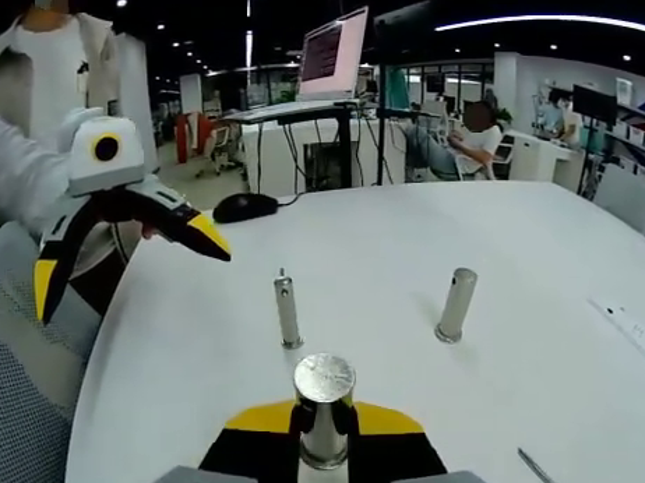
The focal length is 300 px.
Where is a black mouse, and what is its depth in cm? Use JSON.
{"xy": [240, 205], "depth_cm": 45.9}
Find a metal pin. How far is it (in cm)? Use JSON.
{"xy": [284, 288], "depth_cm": 20.8}
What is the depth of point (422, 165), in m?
1.989
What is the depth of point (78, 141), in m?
0.167
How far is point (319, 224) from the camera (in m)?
0.442
